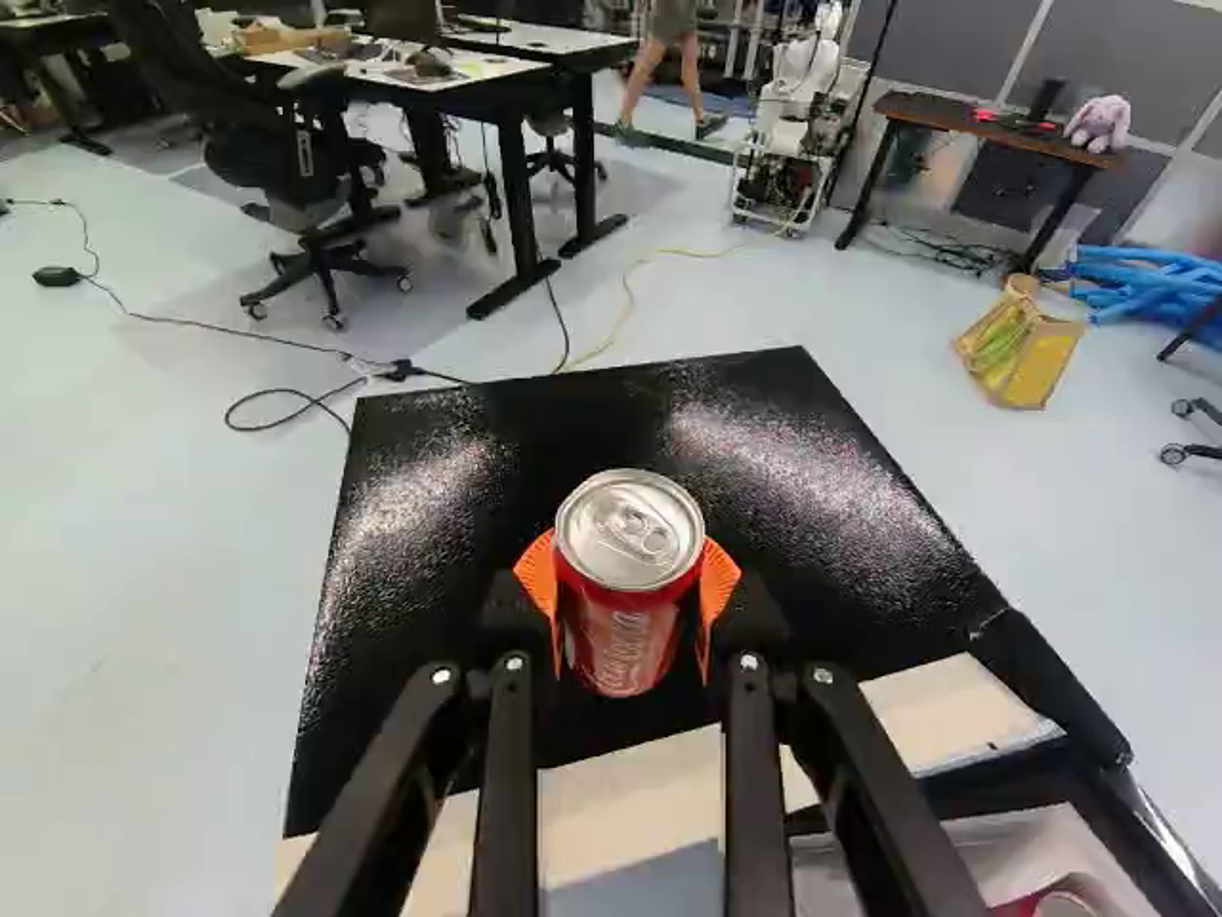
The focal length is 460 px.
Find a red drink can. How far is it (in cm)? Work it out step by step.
Pixel: (631, 526)
Opposite edges: (566, 583), (692, 583)
Apparent size = 692 - 566 = 126 px
Physical size ≈ 4.5 cm
Depth = focal length * physical size / apparent size = 460 * 4.5 / 126 = 16.4 cm
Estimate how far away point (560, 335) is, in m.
1.886
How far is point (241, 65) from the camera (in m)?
1.487
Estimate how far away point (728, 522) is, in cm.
36.5
